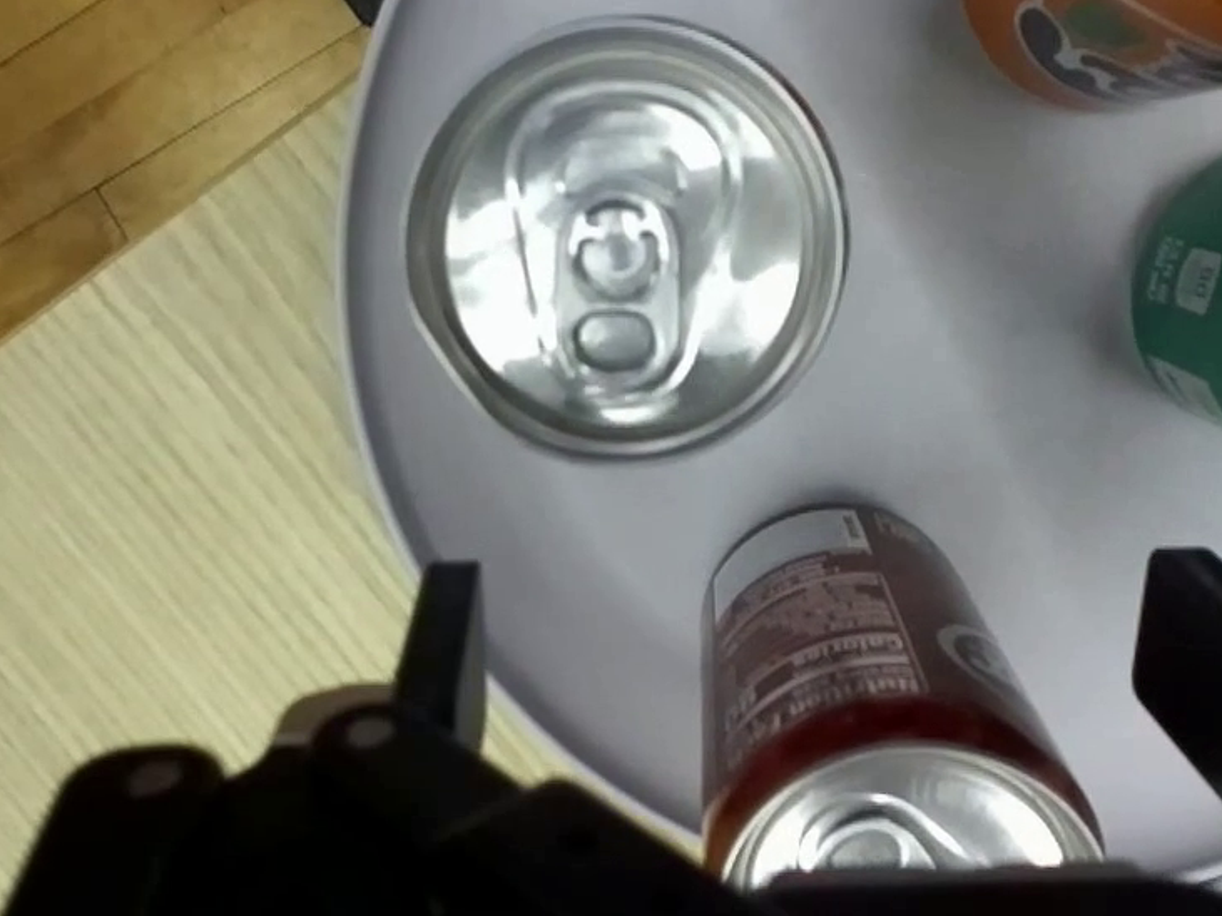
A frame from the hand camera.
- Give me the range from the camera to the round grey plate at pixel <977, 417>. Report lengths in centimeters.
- 25.4 centimeters
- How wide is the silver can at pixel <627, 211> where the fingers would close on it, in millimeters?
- 53 millimeters
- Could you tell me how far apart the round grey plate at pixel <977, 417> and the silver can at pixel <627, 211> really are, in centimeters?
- 13.3 centimeters
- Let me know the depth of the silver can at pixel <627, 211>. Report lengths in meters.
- 0.148 meters
